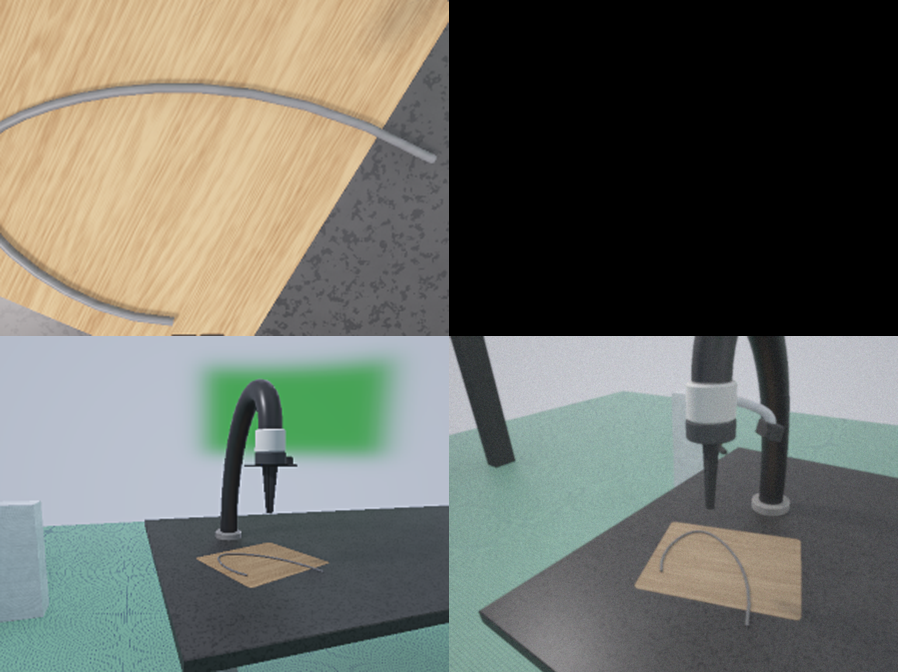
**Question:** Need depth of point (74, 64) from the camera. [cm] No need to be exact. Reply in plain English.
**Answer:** Somewhere near 24 centimetres.

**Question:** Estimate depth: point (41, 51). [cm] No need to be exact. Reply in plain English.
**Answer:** 24 centimetres, roughly.

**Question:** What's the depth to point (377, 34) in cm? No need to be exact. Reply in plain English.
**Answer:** About 24 centimetres from the camera.

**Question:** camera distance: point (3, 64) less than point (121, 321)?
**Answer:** yes

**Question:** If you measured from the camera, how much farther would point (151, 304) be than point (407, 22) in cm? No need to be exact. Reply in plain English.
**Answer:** 4 centimetres farther.

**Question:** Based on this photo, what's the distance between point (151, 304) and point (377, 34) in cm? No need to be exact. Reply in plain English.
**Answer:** I get 21 centimetres.

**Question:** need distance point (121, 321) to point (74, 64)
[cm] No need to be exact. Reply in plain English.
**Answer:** Roughly 16 centimetres in a straight line.

